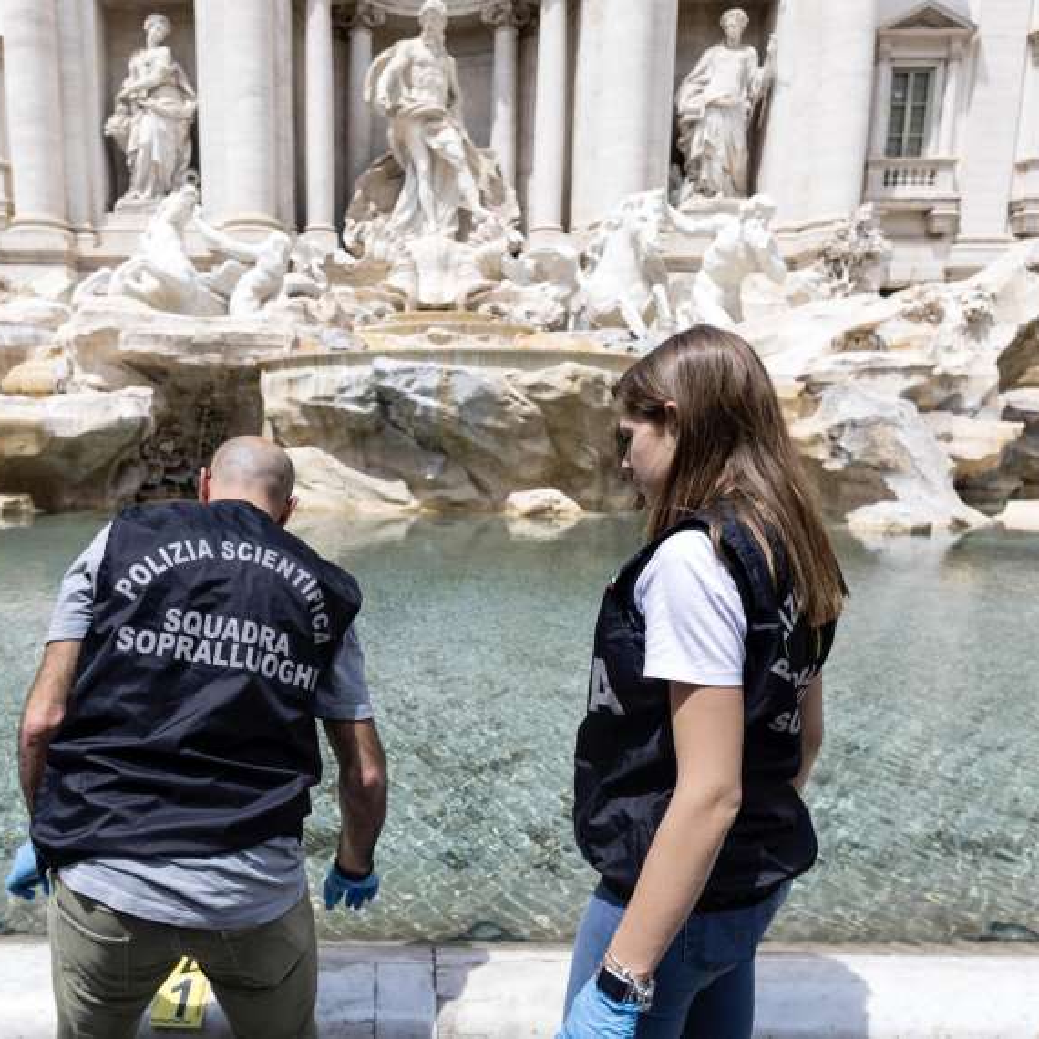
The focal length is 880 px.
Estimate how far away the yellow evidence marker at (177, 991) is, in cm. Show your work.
Edge pixels: (183, 958), (183, 1030)
Physical span across the view ≈ 10.5 cm
Span in the image = 1030 − 958 = 72 px
Distance from the camera = focal length × physical span ÷ span in the image = 880 × 10.5 ÷ 72 = 128.3 cm
